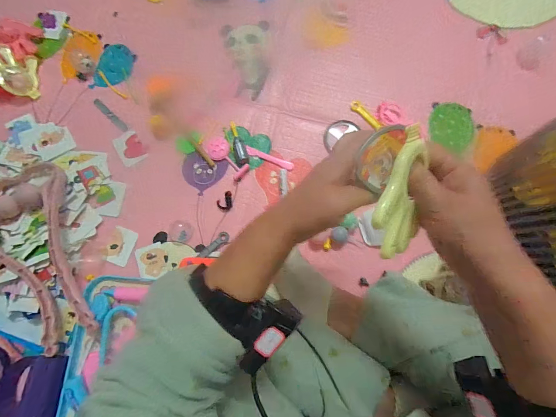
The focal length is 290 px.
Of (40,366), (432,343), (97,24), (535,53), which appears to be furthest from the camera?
(97,24)

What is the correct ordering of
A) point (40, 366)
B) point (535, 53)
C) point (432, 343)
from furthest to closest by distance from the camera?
point (535, 53), point (40, 366), point (432, 343)

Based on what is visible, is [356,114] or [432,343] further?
[356,114]

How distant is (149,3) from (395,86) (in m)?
0.558

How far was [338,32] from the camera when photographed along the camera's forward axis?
606 mm

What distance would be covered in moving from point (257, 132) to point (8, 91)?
50.8cm

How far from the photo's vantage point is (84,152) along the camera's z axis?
1.906 ft

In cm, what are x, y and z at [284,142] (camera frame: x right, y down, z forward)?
(1.2, -13.1, 58.1)

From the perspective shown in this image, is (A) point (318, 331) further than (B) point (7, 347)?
No

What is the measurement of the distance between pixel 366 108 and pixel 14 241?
70.7 cm

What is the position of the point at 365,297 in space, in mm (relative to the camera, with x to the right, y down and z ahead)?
(137, 139, 454)

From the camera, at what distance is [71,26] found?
2.087 ft

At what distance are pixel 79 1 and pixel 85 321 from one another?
68.2 centimetres

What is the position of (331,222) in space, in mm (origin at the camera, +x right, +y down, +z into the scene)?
(46, 12, 254)

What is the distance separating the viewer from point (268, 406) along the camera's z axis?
382 mm

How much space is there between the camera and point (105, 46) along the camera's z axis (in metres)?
0.624

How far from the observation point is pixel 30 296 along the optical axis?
50.7cm

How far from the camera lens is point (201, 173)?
1.852ft

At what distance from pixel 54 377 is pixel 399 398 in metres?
0.563

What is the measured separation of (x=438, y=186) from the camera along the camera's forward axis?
0.813 feet

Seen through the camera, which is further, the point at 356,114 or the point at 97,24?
the point at 97,24

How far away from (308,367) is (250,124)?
44.2 centimetres

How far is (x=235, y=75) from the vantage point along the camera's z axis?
23.66 inches
